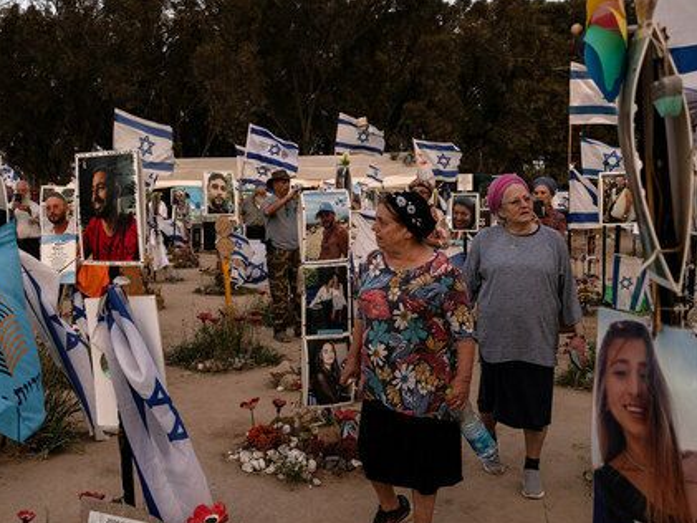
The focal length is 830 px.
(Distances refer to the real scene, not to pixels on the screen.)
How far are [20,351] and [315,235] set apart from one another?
10.1 ft

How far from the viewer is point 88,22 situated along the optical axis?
2951 cm

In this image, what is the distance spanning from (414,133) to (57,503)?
26.1 metres

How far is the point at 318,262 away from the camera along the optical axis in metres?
6.15

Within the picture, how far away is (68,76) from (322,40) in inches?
367

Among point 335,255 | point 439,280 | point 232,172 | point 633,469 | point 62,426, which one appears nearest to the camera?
point 633,469

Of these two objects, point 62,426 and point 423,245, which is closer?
point 423,245

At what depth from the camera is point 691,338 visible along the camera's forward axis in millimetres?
2079

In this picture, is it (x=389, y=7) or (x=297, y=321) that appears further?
(x=389, y=7)

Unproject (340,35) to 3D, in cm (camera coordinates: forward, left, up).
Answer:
(3038, 32, 822)

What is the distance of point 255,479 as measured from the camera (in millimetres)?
5276

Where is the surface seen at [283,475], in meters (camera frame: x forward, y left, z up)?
(5.25, 0.41, -1.36)

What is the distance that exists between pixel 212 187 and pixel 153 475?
15.7 metres

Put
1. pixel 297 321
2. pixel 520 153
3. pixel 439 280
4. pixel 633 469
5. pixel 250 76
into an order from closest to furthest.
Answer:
pixel 633 469 → pixel 439 280 → pixel 297 321 → pixel 250 76 → pixel 520 153

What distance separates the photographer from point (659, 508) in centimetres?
220

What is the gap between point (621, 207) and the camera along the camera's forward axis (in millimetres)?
10903

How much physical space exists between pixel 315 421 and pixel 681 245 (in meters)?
4.20

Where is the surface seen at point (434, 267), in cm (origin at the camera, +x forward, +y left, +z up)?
(379, -39, -3)

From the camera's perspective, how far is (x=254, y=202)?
11.5 meters

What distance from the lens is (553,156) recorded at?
36.9m

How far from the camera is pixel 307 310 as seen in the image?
19.3ft

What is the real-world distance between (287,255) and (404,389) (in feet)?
19.0

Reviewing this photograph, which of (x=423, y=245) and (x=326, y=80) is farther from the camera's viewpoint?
(x=326, y=80)
